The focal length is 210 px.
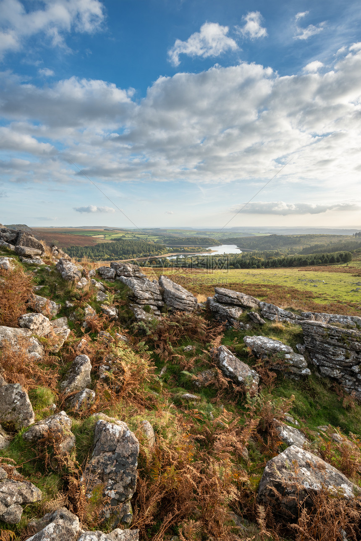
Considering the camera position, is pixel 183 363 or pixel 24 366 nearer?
pixel 24 366

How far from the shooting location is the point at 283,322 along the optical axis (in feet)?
42.4

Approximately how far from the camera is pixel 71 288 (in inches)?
432

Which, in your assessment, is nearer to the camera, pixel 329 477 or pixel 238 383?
pixel 329 477

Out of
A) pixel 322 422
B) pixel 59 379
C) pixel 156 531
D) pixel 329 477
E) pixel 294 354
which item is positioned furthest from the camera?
pixel 294 354

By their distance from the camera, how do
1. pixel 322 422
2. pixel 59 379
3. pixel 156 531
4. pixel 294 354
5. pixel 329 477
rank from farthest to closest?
pixel 294 354 → pixel 322 422 → pixel 59 379 → pixel 329 477 → pixel 156 531

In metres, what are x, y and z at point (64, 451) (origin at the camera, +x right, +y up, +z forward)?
(-2.41, -3.77, 4.32)

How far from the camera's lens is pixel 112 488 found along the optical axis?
4086 millimetres

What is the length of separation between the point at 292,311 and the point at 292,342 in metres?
5.01

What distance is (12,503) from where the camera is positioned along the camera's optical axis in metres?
3.20

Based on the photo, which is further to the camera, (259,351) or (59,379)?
(259,351)

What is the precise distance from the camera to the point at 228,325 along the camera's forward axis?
13070mm

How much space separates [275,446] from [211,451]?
81.0 inches

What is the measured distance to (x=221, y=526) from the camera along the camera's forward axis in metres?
4.01

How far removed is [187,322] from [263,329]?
4586 millimetres

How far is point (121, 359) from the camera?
8062 mm

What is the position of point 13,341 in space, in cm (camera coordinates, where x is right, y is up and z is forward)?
(-520, -219, 646)

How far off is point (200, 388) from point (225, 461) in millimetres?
3639

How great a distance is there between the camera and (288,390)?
9344 millimetres

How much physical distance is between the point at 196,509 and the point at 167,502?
0.61 m

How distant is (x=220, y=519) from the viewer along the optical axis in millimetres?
4113

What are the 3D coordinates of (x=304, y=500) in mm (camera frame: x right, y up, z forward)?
(2710, -5035, 4535)

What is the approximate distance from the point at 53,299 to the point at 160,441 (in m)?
8.38
